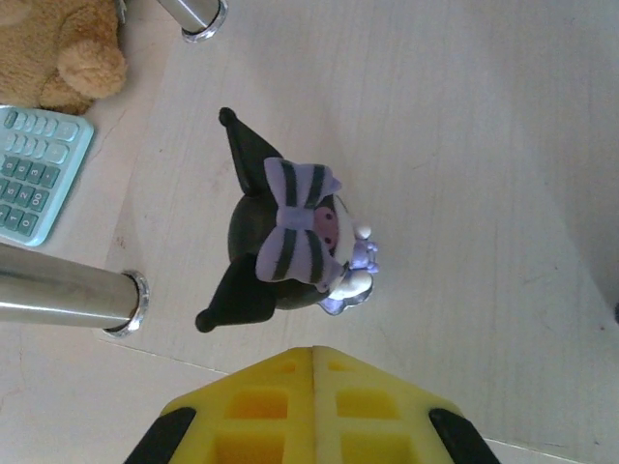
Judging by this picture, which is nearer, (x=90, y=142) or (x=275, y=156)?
(x=275, y=156)

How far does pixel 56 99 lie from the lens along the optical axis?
1.109 ft

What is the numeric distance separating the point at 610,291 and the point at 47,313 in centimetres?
18.2

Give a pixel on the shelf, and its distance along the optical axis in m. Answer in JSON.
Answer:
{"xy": [464, 144], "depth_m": 0.132}

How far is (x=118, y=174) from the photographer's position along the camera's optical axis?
30.7 centimetres

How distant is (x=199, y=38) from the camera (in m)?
0.208

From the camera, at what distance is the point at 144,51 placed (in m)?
0.342

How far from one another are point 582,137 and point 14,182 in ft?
1.329

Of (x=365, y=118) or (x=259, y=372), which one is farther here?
(x=365, y=118)

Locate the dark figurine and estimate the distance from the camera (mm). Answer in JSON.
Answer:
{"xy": [290, 246], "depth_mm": 84}

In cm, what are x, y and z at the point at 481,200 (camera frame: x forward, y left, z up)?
(12.4, -5.7, 1.0)

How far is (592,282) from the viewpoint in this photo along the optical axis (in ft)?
0.344

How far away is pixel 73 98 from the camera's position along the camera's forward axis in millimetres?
338

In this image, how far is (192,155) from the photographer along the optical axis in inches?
7.28

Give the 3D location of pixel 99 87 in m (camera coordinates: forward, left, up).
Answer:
(0.311, 0.172, 0.120)

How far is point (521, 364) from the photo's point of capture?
0.106 m

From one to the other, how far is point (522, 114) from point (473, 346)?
0.078 metres

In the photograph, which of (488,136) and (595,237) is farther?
(488,136)

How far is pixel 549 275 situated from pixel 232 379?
0.094 meters
